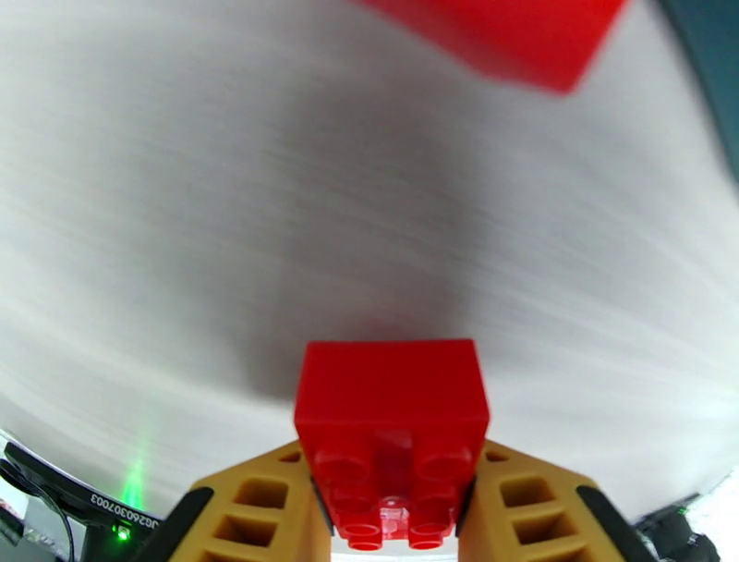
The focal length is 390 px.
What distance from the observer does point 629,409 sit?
132 millimetres

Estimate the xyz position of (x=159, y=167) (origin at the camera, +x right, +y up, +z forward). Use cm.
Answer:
(-4.5, 2.1, 6.6)

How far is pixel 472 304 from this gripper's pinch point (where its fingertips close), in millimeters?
45

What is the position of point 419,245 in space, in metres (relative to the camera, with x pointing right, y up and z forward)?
(0.008, 0.006, 0.082)

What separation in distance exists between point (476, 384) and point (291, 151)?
0.179 feet

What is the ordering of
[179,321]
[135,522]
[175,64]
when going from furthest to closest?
1. [135,522]
2. [179,321]
3. [175,64]

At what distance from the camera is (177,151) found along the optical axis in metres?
0.066

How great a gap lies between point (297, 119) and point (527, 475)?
8.2 centimetres

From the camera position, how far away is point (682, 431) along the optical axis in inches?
6.52

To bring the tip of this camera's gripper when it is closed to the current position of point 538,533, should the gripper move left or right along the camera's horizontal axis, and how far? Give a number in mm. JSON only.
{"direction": "right", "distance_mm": 26}

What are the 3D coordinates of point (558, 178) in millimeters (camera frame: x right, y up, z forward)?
(39, 21, 78)

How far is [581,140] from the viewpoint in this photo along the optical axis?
0.241ft

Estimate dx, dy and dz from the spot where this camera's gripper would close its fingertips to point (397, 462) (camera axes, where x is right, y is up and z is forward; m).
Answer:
(0.001, 0.013, -0.025)

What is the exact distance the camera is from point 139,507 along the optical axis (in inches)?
5.48

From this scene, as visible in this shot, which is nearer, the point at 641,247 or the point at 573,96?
the point at 573,96

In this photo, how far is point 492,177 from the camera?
76mm

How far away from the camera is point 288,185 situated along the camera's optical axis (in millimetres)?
73

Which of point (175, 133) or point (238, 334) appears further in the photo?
point (238, 334)

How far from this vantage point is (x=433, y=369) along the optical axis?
0.069 metres

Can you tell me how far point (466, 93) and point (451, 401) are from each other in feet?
0.184

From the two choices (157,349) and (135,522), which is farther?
(135,522)

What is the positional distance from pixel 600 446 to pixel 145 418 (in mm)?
188

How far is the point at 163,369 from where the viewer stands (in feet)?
0.302

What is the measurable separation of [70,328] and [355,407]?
0.088 m

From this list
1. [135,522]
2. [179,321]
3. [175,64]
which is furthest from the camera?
[135,522]

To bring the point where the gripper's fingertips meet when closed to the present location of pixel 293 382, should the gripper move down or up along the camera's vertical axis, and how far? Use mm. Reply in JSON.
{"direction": "up", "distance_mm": 20}

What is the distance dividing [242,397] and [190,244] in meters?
0.048
